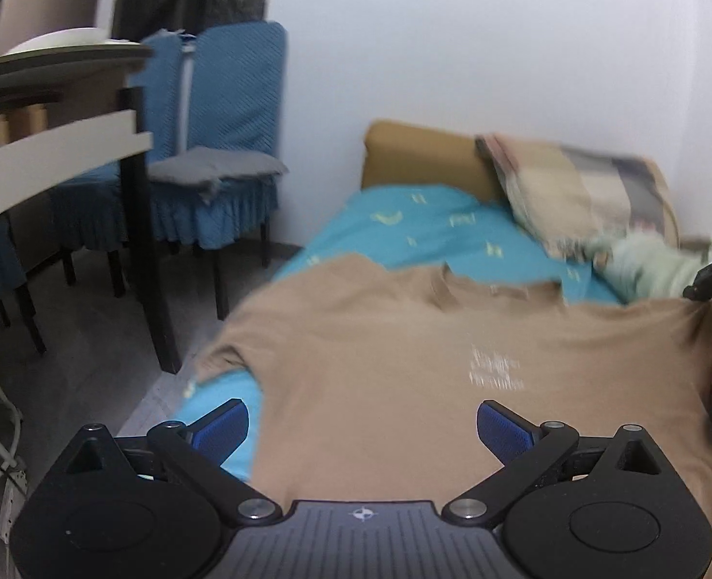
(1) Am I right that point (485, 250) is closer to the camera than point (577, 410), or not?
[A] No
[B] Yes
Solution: A
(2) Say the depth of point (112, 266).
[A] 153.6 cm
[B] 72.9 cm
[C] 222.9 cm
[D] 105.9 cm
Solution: D
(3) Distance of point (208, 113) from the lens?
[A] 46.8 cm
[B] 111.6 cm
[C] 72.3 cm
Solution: B
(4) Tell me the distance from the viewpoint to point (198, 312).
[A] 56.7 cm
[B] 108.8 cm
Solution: B
